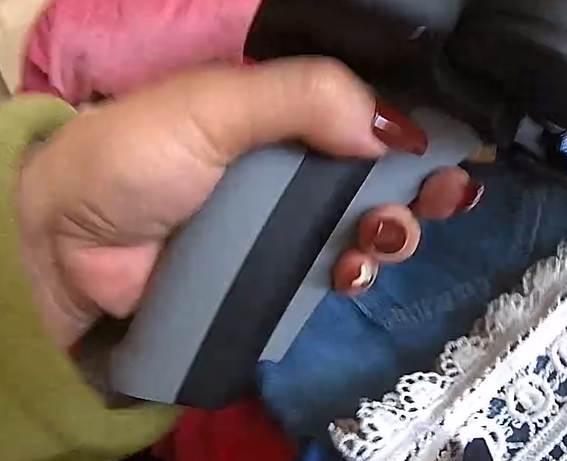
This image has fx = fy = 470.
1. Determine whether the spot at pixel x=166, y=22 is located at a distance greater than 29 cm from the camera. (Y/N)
Y
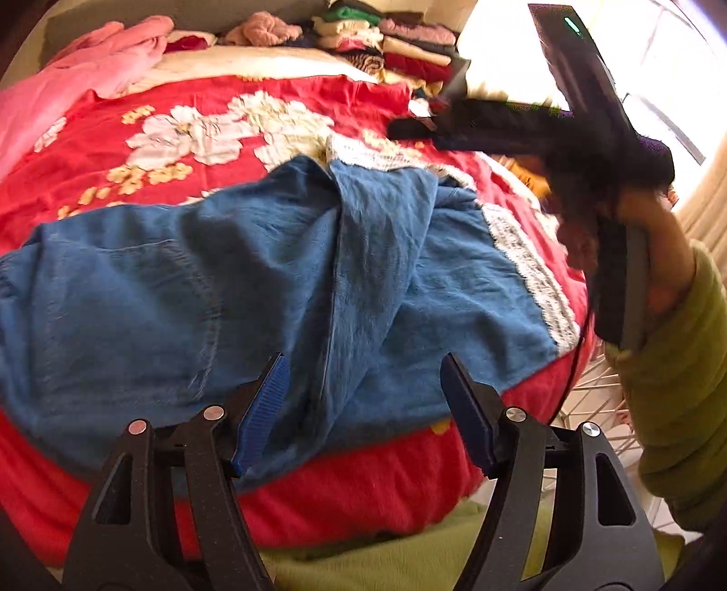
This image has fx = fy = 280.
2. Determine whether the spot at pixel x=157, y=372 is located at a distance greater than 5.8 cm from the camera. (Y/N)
Y
